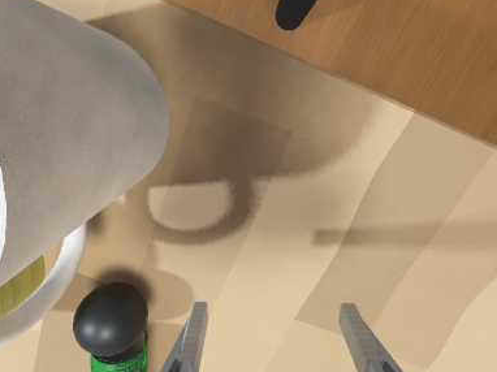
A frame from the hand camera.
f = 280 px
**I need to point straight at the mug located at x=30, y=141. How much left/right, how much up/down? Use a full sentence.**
The planar move that aligns the end effector with the mug located at x=30, y=141 is 0.052 m left and 0.074 m up.

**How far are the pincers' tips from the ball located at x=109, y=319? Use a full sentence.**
From the end effector fingertips to the ball located at x=109, y=319 it is 0.092 m.

